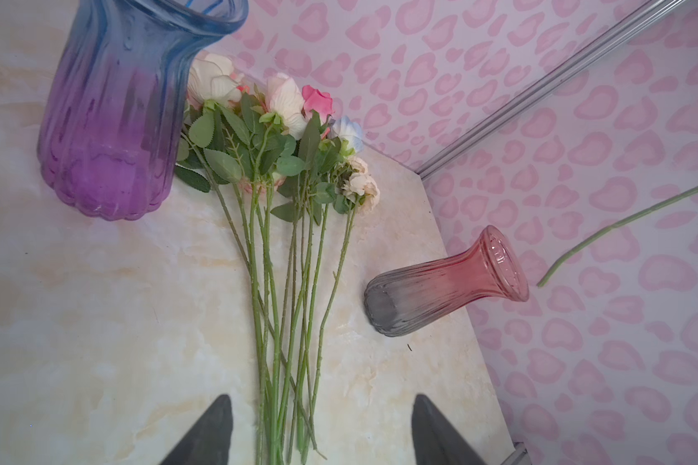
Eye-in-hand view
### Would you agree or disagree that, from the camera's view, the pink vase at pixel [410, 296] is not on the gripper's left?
Agree.

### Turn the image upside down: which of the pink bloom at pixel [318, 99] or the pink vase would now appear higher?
The pink vase.

